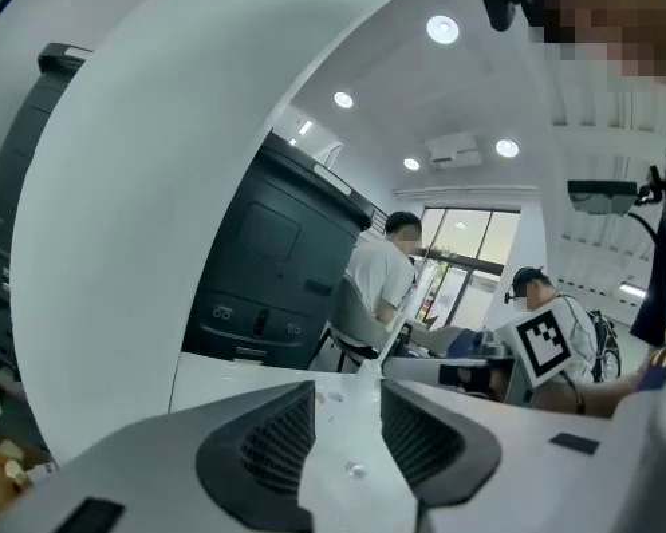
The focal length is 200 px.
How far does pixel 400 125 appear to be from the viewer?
457.4cm

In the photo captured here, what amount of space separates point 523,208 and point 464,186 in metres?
1.738

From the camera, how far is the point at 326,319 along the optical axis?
0.733 metres

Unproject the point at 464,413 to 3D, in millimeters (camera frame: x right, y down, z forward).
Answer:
(46, 52, 52)

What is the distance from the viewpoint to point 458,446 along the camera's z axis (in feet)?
0.132

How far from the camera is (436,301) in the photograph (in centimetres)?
543.9

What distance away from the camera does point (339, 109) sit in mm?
4802

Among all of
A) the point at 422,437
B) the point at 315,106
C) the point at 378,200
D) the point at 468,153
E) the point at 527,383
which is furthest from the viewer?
the point at 378,200

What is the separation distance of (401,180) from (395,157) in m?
1.068

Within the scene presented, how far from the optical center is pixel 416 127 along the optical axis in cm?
443.1

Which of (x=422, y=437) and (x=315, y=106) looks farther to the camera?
(x=315, y=106)

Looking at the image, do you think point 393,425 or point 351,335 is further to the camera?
point 351,335

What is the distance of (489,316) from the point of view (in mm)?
3778

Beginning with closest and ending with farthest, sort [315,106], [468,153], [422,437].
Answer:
[422,437] < [468,153] < [315,106]

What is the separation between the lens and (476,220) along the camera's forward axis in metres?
5.212

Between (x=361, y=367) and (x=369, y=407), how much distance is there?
0.121 metres

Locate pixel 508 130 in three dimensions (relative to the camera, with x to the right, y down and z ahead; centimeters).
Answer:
(363.2, -303.1, 301.7)

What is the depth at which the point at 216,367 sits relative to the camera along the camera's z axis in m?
0.369

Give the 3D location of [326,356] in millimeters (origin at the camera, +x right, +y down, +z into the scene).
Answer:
(-81, 959, 2025)

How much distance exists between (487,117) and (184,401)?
5.605 metres

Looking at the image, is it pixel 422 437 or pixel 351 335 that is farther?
pixel 351 335

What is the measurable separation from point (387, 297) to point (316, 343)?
39.6 centimetres

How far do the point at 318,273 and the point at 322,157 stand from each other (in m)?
6.203
